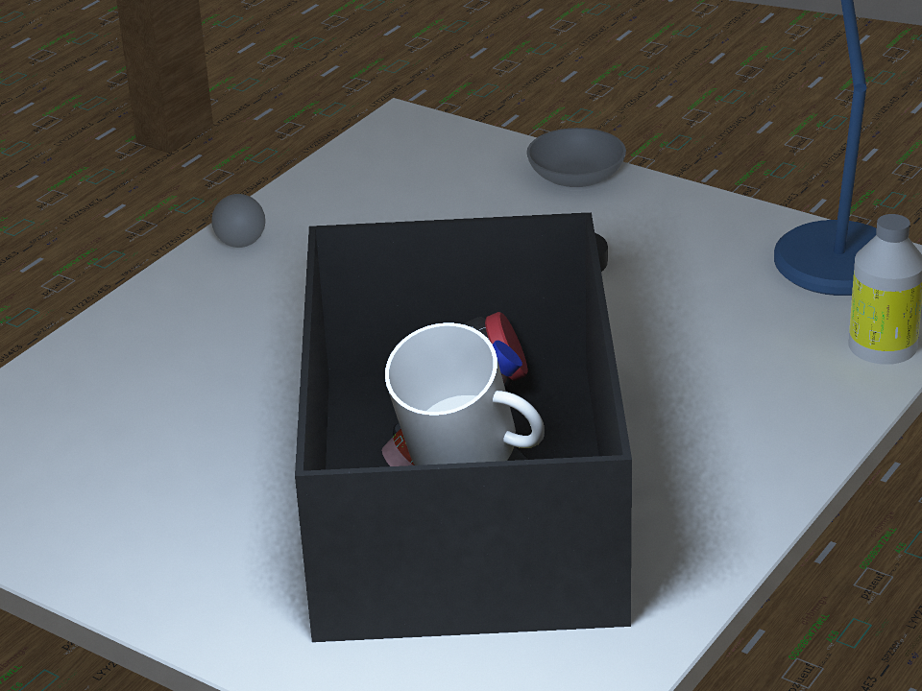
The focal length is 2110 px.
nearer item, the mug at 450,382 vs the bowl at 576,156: the mug
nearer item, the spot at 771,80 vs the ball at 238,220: the ball at 238,220
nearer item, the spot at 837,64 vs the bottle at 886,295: the bottle at 886,295
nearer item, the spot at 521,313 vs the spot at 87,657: the spot at 521,313
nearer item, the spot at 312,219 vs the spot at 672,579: the spot at 672,579
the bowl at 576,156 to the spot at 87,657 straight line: 1.22 m
